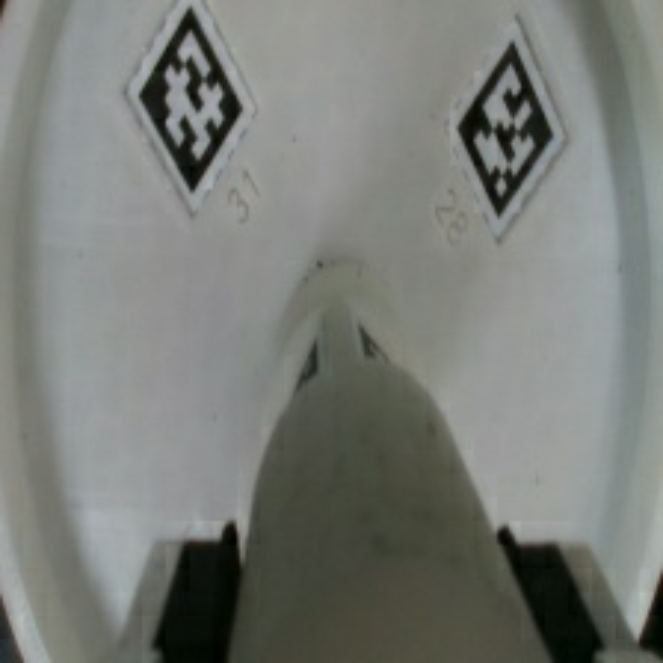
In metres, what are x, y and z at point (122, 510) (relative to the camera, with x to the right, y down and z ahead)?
(-0.065, 0.032, 0.143)

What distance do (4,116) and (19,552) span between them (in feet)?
0.219

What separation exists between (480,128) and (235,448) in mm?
91

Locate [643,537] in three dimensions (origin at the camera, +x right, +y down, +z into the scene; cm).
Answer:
(9.5, 3.7, 14.5)

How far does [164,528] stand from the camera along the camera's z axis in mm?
144

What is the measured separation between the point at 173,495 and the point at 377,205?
0.261ft

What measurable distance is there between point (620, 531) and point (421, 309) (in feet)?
0.252

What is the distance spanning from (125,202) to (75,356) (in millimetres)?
30

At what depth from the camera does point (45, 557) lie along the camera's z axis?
5.37 inches

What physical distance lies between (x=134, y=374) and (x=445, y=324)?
0.308 feet

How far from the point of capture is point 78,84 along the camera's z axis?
12.9 cm

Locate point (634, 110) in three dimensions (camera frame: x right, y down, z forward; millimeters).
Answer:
(86, -35, 134)

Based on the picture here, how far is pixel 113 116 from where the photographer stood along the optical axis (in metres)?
0.131

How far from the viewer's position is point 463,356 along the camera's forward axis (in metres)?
0.146

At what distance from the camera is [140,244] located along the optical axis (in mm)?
135

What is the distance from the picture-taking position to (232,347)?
140mm

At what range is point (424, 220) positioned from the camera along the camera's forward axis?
0.460 ft

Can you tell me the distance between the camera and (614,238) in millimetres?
143
